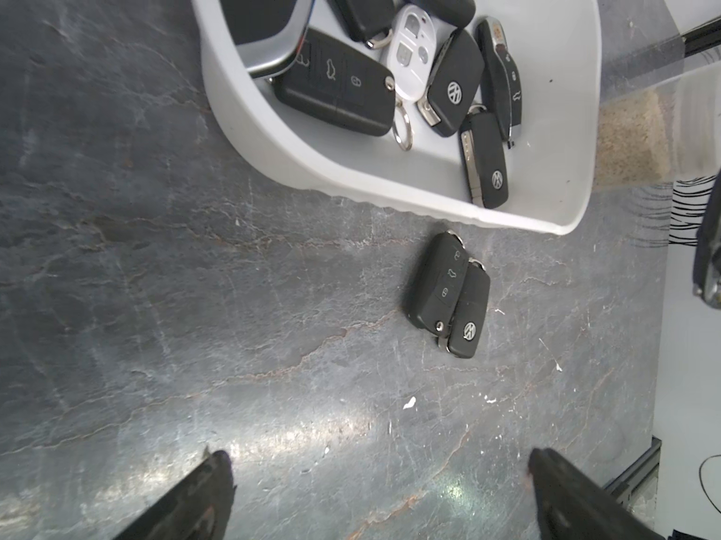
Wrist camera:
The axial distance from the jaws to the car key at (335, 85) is 11.4 cm.
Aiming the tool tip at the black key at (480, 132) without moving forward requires 7.0 cm to the right and 7.8 cm up.
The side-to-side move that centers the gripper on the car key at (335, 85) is 2.2 cm to the left.
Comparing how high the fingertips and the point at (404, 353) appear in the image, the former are lower.
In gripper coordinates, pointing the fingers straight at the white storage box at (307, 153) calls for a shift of 2.2 cm to the left and 7.8 cm up.
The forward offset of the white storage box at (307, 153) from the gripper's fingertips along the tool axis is 4.1 cm.
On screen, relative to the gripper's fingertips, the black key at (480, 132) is higher.
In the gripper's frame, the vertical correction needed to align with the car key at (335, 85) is 10.0 cm up.
